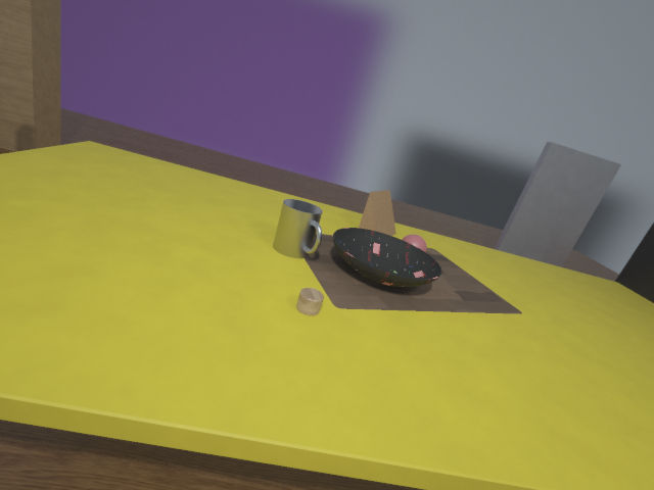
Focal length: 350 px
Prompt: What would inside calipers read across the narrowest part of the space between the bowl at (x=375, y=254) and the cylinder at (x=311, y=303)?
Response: 112 millimetres

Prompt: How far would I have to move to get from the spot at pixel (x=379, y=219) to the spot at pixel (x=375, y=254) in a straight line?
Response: 198 millimetres

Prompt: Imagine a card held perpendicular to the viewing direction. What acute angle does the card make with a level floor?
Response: 70°

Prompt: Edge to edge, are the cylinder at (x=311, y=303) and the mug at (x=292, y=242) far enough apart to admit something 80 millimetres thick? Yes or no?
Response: Yes

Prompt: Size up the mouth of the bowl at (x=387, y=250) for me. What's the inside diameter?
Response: 224 millimetres

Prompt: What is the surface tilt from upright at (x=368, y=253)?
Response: 60°

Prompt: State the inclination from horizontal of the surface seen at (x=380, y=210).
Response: 61°

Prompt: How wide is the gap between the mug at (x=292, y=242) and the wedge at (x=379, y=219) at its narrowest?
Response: 251 millimetres

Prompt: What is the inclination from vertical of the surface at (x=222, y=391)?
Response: 90°

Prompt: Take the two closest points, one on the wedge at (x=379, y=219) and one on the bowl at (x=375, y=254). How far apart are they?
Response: 120 millimetres

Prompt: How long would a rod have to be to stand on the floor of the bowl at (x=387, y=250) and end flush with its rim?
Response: 55 millimetres

